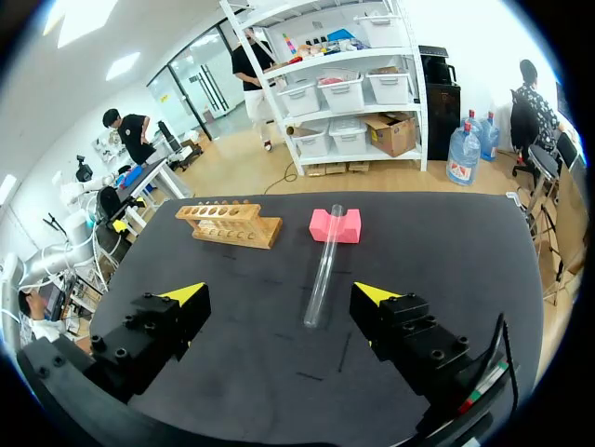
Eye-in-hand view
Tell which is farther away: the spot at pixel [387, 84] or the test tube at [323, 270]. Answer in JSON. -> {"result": "spot at pixel [387, 84]"}
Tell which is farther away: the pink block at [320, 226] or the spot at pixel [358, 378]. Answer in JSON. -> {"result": "pink block at [320, 226]"}
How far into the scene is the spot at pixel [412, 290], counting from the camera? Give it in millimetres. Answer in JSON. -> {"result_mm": 220}
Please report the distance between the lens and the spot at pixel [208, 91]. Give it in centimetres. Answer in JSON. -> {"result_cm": 359.1}
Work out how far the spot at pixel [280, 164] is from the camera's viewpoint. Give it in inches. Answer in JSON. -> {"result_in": 85.1}
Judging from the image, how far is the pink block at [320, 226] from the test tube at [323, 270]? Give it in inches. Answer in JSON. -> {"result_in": 2.9}
